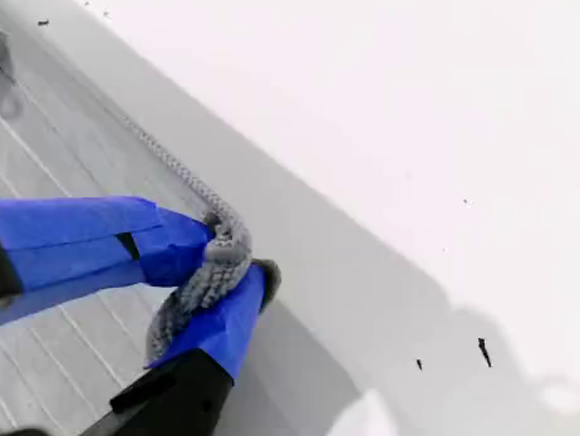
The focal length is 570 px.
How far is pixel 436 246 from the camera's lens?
0.622 ft

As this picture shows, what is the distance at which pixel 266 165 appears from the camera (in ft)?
0.678

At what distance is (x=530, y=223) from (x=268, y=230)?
8.8cm

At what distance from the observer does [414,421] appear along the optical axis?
18.7 centimetres

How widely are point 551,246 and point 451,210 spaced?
0.108 ft

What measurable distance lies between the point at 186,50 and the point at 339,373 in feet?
0.435

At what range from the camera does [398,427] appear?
0.189 metres

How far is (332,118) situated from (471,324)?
0.085 m

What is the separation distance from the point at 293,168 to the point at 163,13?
8.2 cm

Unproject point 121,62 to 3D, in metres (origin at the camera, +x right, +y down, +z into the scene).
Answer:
(-0.067, -0.062, 0.224)

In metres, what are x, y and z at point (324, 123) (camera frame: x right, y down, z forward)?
(0.012, -0.034, 0.203)

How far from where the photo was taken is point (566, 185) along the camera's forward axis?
7.14 inches

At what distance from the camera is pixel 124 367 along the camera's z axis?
0.707 ft

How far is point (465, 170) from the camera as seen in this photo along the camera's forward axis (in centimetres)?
18.9

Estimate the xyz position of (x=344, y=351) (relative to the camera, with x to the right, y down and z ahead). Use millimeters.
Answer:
(19, 46, 196)

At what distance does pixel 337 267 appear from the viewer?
198 mm

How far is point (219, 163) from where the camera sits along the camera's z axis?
0.211m

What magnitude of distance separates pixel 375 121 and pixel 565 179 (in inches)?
2.53
